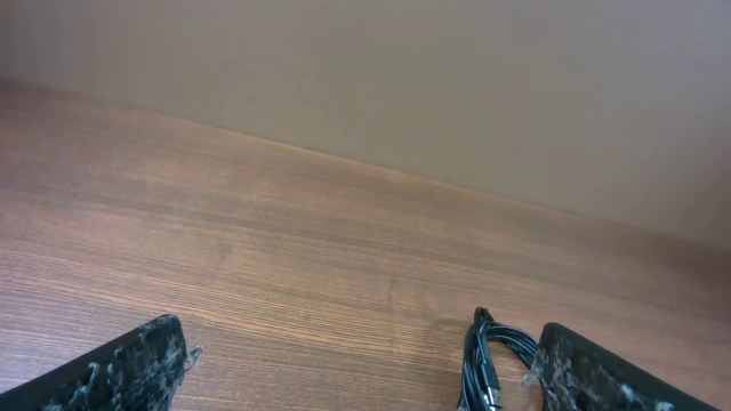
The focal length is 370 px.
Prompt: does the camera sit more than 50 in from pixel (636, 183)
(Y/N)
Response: N.

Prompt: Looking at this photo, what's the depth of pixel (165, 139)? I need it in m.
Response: About 0.512 m.

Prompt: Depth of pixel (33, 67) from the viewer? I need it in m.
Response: About 0.553 m.

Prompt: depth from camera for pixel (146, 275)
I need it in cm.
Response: About 30.7 cm.

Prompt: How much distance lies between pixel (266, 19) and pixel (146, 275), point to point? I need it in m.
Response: About 0.387 m.

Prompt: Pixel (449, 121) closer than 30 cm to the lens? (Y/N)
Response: N.

